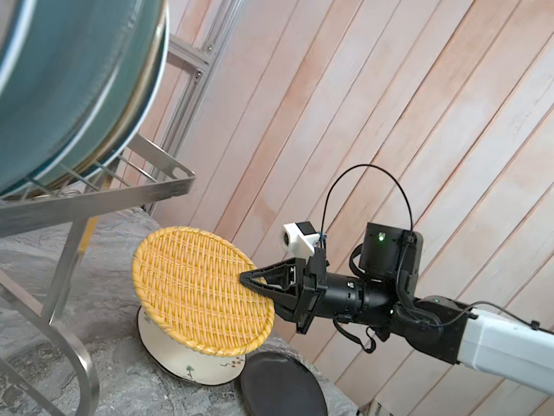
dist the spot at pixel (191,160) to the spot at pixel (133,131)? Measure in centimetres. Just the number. 75.3
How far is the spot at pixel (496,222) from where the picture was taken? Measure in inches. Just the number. 27.5
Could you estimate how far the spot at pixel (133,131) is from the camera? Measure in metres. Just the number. 0.208
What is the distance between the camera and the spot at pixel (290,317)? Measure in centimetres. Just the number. 45.3
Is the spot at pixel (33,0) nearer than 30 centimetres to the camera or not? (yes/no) Yes.
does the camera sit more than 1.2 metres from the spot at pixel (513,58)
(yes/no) No.
